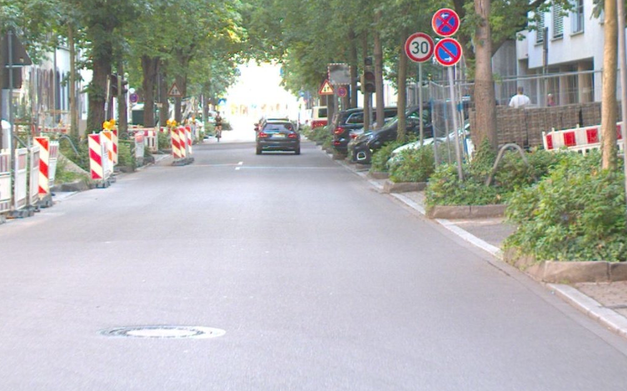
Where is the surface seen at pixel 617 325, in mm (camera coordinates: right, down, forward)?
(2211, 937, 15661)

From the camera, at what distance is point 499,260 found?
72.1ft

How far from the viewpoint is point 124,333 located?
47.3 feet

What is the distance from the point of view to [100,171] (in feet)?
161

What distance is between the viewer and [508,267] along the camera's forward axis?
21064mm

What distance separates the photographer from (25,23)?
46.9 m

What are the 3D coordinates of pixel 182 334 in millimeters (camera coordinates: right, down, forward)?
(-877, 919, 14265)

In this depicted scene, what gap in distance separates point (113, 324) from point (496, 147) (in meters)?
24.0

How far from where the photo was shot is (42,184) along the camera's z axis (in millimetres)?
35581

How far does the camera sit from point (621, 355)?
13607 mm

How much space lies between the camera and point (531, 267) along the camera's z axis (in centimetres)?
2075

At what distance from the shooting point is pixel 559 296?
1803 cm

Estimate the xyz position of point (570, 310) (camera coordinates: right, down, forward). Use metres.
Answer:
(1.99, 0.89, 16.67)
